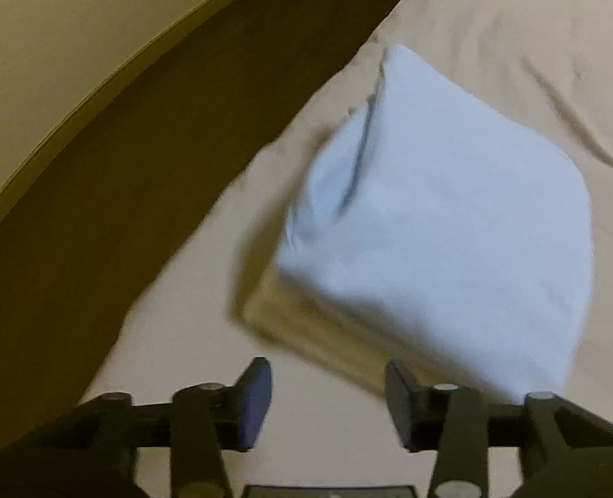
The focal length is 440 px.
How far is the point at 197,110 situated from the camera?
1296 mm

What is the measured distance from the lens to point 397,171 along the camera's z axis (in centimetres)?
29.2

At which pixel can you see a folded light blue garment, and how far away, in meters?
(445, 239), 0.288 meters

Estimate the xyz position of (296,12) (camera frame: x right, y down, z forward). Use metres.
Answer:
(-0.051, -0.938, 1.566)

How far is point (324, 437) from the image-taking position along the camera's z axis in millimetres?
296

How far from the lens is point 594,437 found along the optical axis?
2.76 inches

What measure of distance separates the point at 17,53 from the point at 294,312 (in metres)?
1.063

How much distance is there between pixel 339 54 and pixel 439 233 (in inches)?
53.19

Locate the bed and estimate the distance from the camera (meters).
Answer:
(602, 81), 0.556 meters

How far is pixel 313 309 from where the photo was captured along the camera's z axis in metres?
0.316

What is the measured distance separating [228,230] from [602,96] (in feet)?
1.947

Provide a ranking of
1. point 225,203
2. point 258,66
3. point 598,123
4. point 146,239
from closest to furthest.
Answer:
point 225,203 < point 598,123 < point 146,239 < point 258,66

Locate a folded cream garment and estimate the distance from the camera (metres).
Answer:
(296, 328), 0.325 metres

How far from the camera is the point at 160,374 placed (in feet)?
0.980

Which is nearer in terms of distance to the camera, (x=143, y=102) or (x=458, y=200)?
(x=458, y=200)

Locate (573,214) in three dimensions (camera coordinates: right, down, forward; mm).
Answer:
(243, -34, 349)

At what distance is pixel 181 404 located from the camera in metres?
0.094

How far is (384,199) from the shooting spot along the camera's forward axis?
28.3 centimetres

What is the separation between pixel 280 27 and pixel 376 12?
41.3cm

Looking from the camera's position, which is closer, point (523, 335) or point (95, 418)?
point (95, 418)
